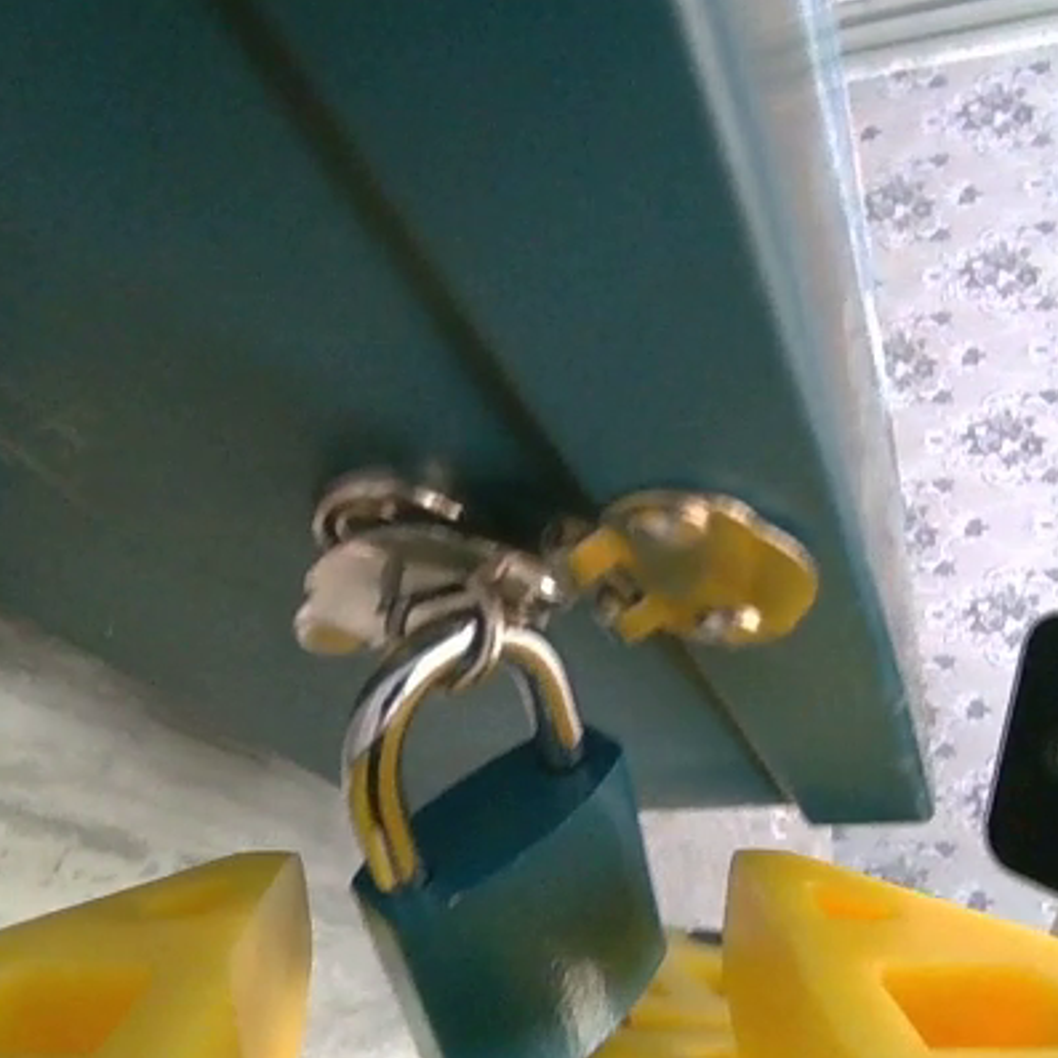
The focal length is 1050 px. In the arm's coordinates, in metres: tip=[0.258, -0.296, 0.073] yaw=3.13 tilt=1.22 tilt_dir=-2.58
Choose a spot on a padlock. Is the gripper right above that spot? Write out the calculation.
Padlock: at (513, 904)
Where the gripper would land: (515, 909)
Gap right in the picture: about -0.013 m
Gap up in the picture: about 0.004 m
Picture right, in the arm's axes = (cos(yaw), sin(yaw)) = (cos(3.13), sin(3.13)) = (-1.000, 0.012)
Picture up, in the arm's axes = (-sin(yaw), cos(yaw)) = (-0.012, -1.000)
Move = gap right * picture right + gap up * picture up = -0.013 * (-1.000, 0.012) + 0.004 * (-0.012, -1.000) = (0.013, -0.004) m
Goal = tip + move = (0.258, -0.296) + (0.013, -0.004) = (0.271, -0.300) m
Distance to move = sqrt(0.013^2 + (-0.004)^2) = 0.014 m
Lined up (within 0.02 m)? 0.014 < 0.02, so yes
